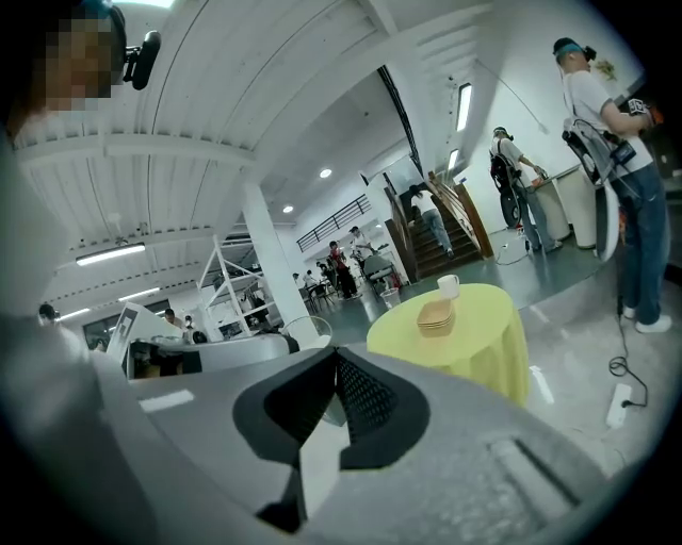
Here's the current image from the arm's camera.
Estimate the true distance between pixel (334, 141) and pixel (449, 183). 4.19 metres
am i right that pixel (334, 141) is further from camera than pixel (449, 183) yes
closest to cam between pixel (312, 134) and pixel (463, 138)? pixel (463, 138)
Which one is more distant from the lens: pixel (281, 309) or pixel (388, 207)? pixel (388, 207)
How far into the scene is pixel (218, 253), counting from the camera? 1.51 metres
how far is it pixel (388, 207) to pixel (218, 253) 3.62 metres
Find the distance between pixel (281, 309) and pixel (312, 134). 5.52 metres
